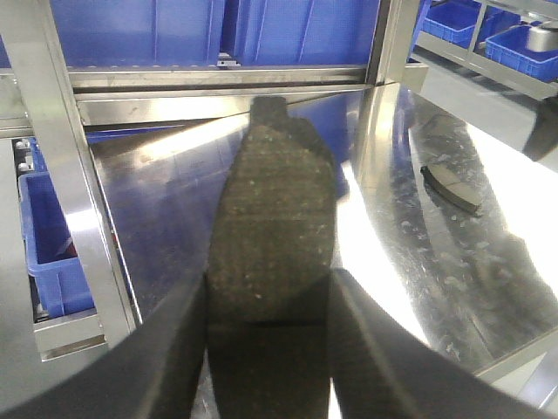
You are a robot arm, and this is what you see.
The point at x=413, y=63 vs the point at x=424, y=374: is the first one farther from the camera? Yes.
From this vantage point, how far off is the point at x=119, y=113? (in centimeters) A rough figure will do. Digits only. 66
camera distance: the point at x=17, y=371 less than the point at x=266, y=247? No.
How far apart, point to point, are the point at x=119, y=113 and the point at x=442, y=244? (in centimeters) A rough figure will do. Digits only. 49
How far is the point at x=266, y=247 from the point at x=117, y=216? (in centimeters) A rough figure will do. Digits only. 46
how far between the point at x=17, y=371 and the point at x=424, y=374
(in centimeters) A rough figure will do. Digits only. 142
